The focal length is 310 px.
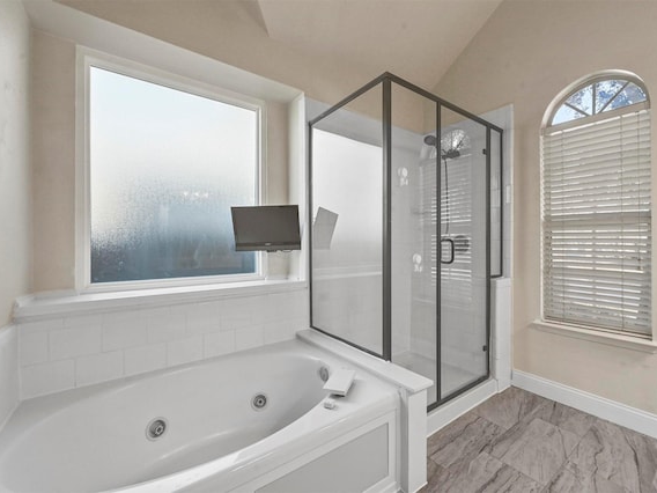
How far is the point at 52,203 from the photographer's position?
1.70 m

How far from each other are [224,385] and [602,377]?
2491 mm

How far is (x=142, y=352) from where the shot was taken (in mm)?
1776

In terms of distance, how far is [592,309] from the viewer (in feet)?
7.03

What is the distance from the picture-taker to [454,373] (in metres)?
2.21

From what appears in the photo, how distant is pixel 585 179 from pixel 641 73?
0.68 meters

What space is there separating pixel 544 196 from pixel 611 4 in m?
1.29

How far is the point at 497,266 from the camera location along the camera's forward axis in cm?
255

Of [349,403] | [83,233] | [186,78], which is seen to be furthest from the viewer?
[186,78]

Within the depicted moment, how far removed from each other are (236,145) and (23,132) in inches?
45.2

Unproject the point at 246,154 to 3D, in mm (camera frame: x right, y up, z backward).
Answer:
(-621, 706, -2408)

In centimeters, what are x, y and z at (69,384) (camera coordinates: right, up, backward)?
(-129, -69, -160)

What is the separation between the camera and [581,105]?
86.7 inches

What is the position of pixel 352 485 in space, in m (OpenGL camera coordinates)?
(0.10, -0.99, -1.29)

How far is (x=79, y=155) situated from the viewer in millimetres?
1772

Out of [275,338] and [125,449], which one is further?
[275,338]

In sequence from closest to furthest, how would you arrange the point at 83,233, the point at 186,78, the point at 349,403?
the point at 349,403 < the point at 83,233 < the point at 186,78

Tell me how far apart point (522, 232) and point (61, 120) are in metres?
3.15

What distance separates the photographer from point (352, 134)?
2.09 m

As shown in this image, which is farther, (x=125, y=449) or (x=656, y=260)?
(x=656, y=260)

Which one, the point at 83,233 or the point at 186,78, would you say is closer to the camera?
the point at 83,233

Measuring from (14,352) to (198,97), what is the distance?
178 centimetres

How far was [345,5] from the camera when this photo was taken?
7.05 feet
